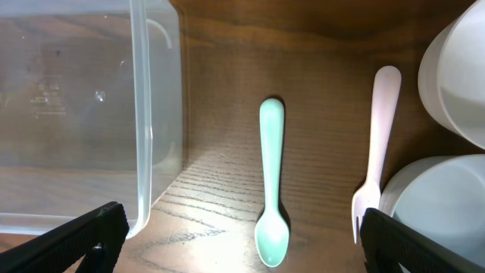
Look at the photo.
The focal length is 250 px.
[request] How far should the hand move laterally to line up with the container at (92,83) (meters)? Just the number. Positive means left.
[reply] 0.151
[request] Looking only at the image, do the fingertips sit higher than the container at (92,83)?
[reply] no
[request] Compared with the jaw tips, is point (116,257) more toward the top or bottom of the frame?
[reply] bottom
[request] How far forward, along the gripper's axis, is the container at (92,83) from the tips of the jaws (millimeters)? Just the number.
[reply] 174
